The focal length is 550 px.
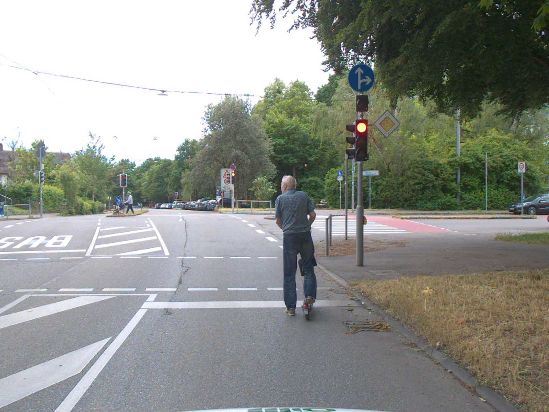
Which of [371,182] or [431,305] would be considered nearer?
[431,305]

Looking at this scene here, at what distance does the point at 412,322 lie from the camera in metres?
6.60

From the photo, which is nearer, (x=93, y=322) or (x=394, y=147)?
(x=93, y=322)

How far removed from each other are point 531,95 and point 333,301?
1351cm

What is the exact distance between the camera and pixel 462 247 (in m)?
15.9

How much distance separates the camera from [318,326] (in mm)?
6928

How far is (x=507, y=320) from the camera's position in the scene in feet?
19.2

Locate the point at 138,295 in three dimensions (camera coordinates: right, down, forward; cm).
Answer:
(-215, 135, 873)

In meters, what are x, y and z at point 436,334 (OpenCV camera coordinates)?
(1.68, 1.27, 5.79)

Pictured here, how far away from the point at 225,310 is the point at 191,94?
849 inches

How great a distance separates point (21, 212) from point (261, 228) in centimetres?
2722

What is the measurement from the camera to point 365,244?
17.8 meters

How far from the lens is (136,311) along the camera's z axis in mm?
7502

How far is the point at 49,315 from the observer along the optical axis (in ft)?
23.8

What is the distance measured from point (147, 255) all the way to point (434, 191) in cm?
3274

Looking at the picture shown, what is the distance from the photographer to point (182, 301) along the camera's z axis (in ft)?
27.5

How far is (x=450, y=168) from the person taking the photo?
141 feet

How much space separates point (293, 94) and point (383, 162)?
37287mm

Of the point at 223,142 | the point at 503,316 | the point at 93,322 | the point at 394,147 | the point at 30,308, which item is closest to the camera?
the point at 503,316

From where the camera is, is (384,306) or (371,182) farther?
(371,182)

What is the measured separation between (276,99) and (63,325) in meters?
74.9

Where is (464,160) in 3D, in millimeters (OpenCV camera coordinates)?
(14683, -3321, 43091)

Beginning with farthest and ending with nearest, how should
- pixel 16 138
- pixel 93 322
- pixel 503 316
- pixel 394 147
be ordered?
pixel 16 138 > pixel 394 147 > pixel 93 322 > pixel 503 316
